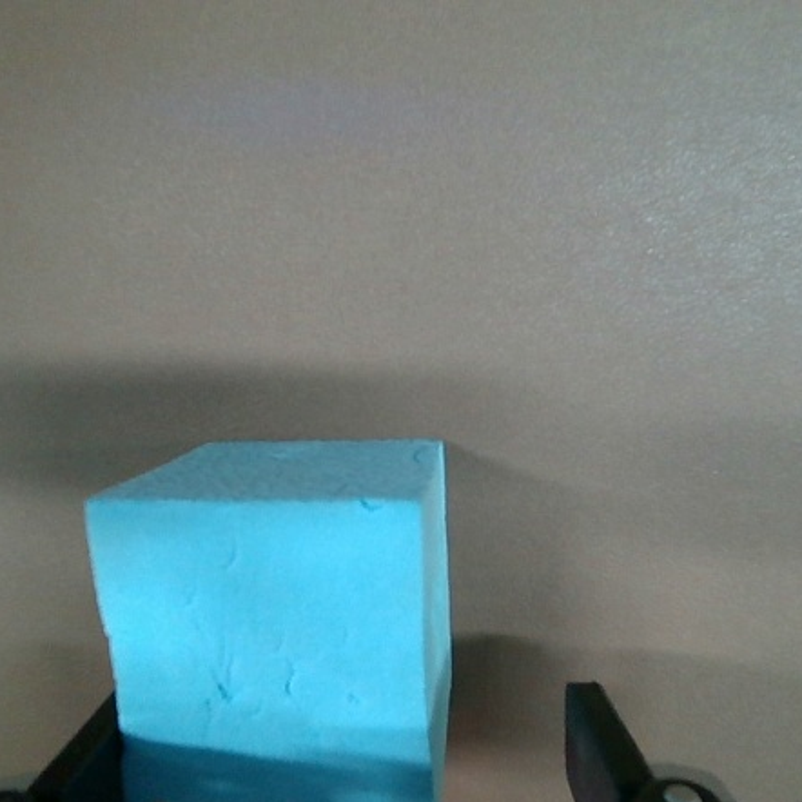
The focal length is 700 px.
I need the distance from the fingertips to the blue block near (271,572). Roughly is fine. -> 0.06 m
